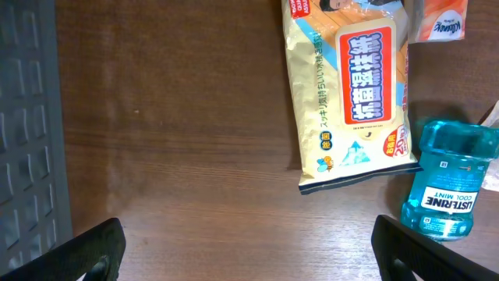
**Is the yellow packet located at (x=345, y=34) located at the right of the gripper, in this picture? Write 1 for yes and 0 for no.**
1

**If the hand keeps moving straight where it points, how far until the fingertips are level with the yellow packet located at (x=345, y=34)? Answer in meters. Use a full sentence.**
Depth-wise, along the approach, the yellow packet located at (x=345, y=34) lies in front of the fingers by 0.179 m.

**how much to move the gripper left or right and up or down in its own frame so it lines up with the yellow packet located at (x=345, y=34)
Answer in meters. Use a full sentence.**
The in-plane displacement from the gripper axis to the yellow packet located at (x=345, y=34) amounts to 0.088 m right and 0.058 m up.

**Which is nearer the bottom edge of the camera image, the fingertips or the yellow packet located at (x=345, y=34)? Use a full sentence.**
The fingertips are closer to the bottom edge than the yellow packet located at (x=345, y=34).

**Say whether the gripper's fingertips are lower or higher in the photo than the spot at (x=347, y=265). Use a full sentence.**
In the photo, the gripper's fingertips appear higher than the spot at (x=347, y=265).

